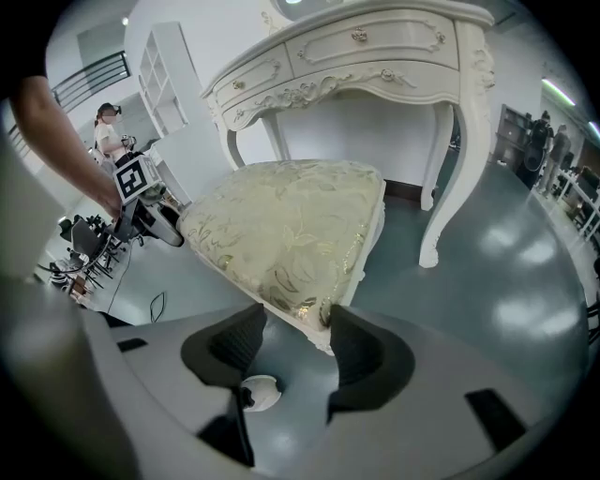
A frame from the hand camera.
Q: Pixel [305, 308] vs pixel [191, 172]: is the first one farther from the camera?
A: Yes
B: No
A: B
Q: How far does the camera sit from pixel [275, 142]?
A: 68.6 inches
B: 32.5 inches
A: B
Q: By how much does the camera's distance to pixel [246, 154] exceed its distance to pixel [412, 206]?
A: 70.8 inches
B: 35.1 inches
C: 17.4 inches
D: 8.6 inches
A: C
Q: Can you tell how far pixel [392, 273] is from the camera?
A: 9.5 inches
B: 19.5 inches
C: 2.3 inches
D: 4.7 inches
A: B
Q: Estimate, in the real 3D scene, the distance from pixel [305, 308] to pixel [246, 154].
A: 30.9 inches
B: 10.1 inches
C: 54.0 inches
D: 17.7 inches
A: C
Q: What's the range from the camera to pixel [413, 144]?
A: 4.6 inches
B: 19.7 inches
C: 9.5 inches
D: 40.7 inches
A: B
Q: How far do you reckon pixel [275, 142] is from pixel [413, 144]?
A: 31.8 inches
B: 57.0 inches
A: A
